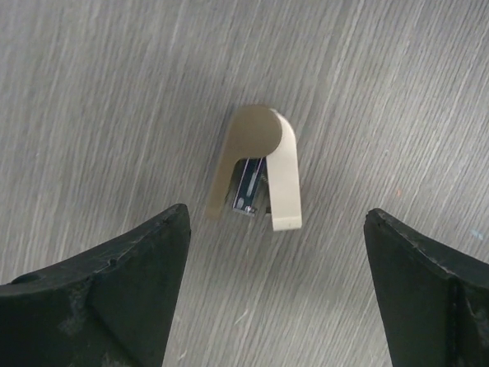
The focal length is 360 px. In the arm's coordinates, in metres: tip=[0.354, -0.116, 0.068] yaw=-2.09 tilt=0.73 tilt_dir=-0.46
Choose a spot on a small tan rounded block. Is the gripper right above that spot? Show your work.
Small tan rounded block: at (260, 169)
Going straight down, the gripper lands at: (281, 198)
Error right in the picture: about -0.011 m
Error up in the picture: about 0.015 m
Picture right, in the arm's axes = (cos(yaw), sin(yaw)) = (cos(-2.09), sin(-2.09)) = (-0.496, -0.868)
Picture up, in the arm's axes = (-sin(yaw), cos(yaw)) = (0.868, -0.496)
Move = error right * picture right + error up * picture up = -0.011 * (-0.496, -0.868) + 0.015 * (0.868, -0.496) = (0.018, 0.002) m
New position = tip + move = (0.354, -0.116) + (0.018, 0.002) = (0.372, -0.114) m
Distance to move = sqrt(0.018^2 + 0.002^2) = 0.018 m
Lined up (within 0.02 m)? 0.018 < 0.02, so yes
